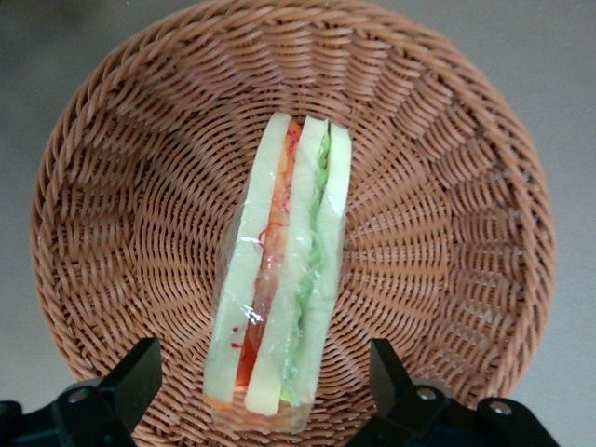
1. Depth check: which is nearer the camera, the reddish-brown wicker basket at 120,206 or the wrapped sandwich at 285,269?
The closer one is the wrapped sandwich.
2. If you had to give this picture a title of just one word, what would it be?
Lunch
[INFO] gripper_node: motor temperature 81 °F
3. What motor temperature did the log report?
The log reported a motor temperature of 81 °F.
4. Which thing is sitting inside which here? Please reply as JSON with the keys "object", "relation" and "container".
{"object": "sandwich", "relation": "in", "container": "wicker basket"}
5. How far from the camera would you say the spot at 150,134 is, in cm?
The depth is 22.6 centimeters.
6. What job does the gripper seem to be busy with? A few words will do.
Picking up or placing packaged food
